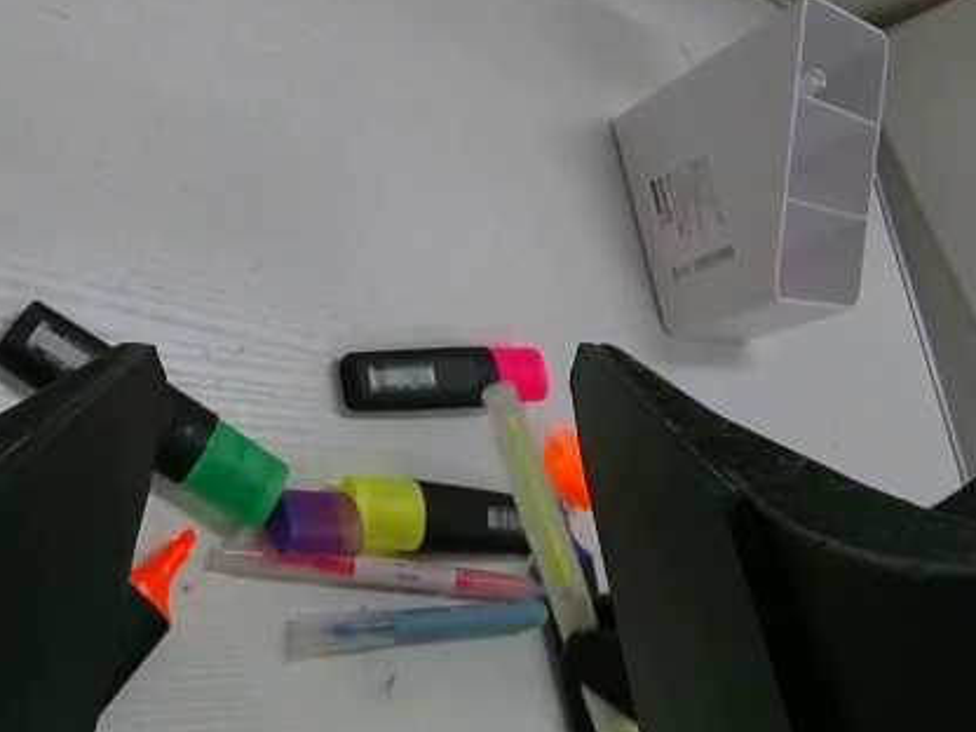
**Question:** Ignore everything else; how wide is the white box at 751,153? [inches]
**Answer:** About 5.5in, judging by the image.

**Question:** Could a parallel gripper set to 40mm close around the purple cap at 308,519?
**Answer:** Yep

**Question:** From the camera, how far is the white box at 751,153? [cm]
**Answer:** About 47.8cm.

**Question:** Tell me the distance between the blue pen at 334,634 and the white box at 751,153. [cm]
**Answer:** Straight line: 32.0cm.

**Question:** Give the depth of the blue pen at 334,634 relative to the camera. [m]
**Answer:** 0.323m.

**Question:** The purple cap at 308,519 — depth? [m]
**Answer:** I'd estimate 0.316m.

